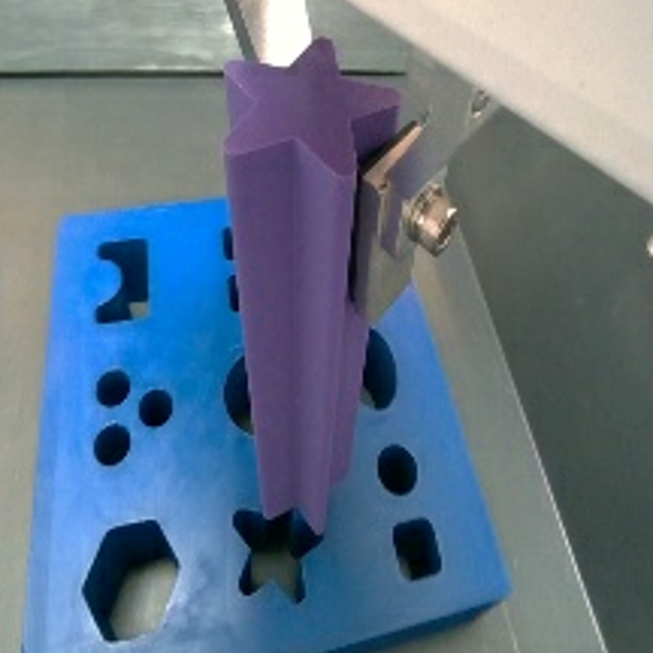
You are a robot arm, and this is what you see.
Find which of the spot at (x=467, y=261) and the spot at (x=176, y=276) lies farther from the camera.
spot at (x=467, y=261)
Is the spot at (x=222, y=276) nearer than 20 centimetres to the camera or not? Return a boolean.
False
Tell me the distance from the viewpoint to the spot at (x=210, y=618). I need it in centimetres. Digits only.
21.3
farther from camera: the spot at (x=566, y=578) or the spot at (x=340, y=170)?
spot at (x=566, y=578)
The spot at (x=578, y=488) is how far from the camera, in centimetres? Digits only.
30.1
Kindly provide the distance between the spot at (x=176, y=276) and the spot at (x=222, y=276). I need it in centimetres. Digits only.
2.9
